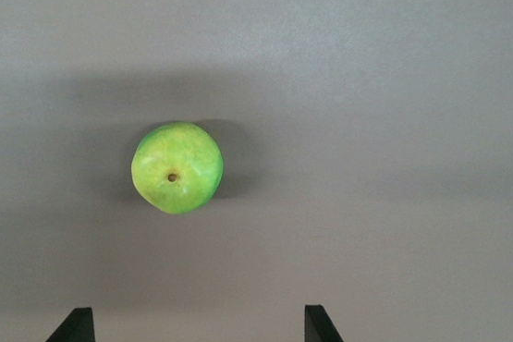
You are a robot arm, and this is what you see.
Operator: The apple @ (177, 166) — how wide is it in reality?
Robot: 79 millimetres
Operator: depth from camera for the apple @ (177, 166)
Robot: 301 millimetres
